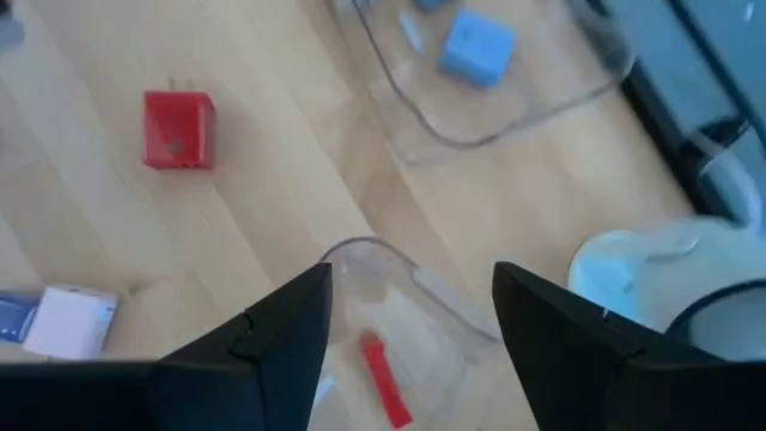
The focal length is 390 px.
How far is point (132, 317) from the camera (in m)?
0.29
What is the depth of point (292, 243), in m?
0.32
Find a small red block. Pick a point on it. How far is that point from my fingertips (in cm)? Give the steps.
Where the fingertips would meet: at (419, 279), depth ~ 10.9 cm
Small red block: at (177, 127), depth ~ 29.3 cm
Ahead = object depth - fingertip depth = 29.3 - 10.9 = 18.4 cm
Right of the fingertips ~ -16.5 cm
Down from the fingertips ~ -8.3 cm
Distance = sqrt(ahead**2 + right**2 + down**2) = sqrt(18.4**2 + (-16.5)**2 + (-8.3)**2) = 26.1 cm
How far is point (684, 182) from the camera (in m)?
0.38
